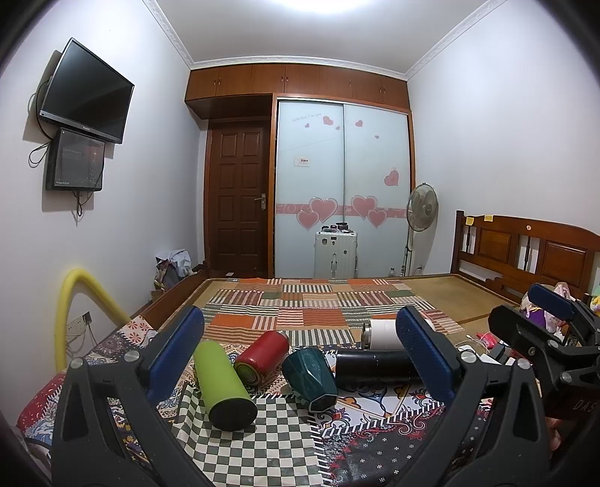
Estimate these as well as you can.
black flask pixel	[375, 365]
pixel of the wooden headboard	[496, 245]
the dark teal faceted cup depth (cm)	27.5
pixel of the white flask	[382, 333]
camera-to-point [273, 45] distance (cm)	170.1
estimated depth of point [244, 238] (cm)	284.3
